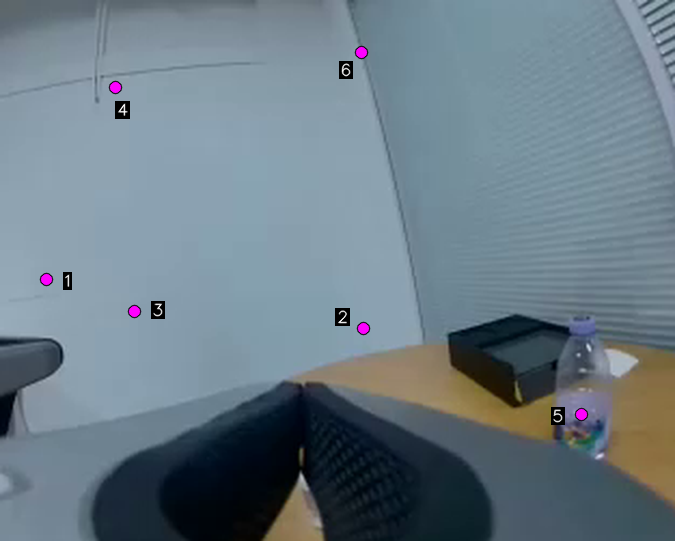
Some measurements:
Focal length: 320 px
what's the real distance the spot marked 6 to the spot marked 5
My estimate is 1.70 meters.
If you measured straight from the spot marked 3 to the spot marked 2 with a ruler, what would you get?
approx 1.10 meters
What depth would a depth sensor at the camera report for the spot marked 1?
1.19 meters, roughly.
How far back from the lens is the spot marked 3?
Roughly 1.33 meters from the viewpoint.
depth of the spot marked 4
1.27 meters, roughly.
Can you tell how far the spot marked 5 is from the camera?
About 0.33 meters.
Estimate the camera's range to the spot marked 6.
1.44 meters or so.
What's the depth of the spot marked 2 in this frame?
It's about 1.63 meters away.
